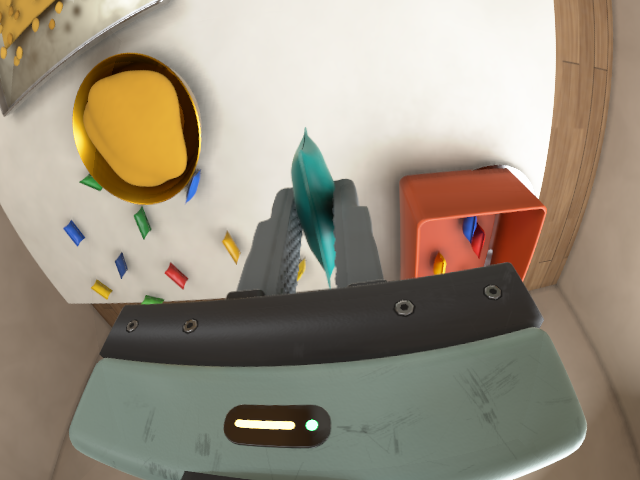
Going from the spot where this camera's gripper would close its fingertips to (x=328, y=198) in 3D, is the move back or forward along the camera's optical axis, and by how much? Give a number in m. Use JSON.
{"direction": "back", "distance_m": 0.021}

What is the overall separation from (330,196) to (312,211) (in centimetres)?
1.6

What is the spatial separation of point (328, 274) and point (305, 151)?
0.063 meters

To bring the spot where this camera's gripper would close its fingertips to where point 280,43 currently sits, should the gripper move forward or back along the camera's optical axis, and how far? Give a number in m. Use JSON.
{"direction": "forward", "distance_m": 0.270}

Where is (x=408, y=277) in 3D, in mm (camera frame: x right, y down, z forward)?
(187, 79, 599)

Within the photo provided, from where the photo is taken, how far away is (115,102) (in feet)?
1.224

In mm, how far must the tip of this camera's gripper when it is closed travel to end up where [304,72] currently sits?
407

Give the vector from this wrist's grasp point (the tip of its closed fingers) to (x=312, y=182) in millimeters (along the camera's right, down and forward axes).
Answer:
(-2, -3, -31)

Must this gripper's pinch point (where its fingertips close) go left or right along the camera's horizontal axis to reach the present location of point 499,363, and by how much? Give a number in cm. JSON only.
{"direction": "right", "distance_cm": 3.3}

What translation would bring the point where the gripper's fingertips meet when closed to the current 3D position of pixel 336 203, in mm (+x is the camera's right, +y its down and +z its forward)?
(8, 5, -26)

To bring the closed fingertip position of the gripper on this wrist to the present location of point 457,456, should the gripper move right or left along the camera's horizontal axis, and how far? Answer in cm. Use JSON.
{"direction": "right", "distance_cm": 2.2}

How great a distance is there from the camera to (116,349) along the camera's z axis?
6.1cm

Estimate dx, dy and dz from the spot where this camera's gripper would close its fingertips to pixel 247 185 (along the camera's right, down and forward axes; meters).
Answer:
(-0.150, -0.093, 0.442)

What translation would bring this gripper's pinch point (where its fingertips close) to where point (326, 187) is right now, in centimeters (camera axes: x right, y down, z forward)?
(0.4, -0.2, -2.4)

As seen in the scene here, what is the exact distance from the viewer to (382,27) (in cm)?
39.8

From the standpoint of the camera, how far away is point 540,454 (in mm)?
28

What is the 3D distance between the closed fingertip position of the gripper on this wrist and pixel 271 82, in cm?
41.5

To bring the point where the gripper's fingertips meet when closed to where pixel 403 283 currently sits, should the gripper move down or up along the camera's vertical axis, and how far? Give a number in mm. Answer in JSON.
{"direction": "down", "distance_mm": 31}

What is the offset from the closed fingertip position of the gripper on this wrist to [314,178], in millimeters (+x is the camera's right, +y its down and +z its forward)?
(-1, -5, -31)
